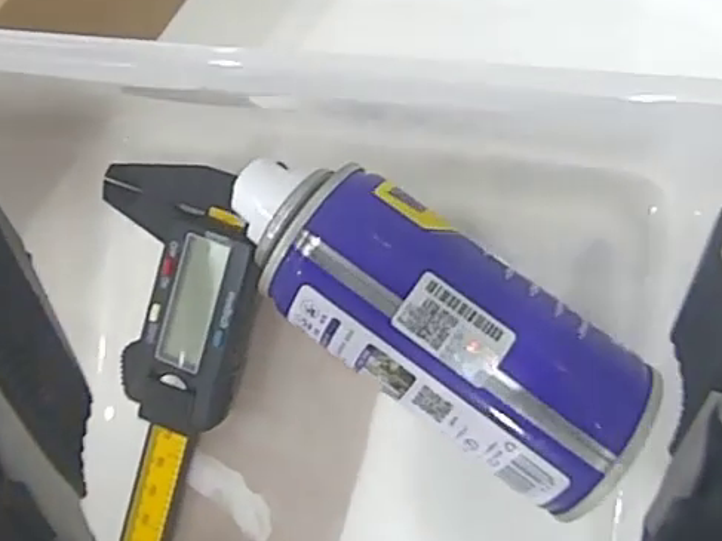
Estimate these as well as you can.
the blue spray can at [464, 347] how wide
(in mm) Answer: About 41 millimeters across.
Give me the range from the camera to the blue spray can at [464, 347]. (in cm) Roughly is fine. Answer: It's 16 centimeters away.
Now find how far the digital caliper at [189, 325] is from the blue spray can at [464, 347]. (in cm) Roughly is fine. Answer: Approximately 9 centimeters.
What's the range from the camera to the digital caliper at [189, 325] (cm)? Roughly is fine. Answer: Approximately 20 centimeters.
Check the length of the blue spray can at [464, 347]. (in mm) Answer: I'd say 115 millimeters.
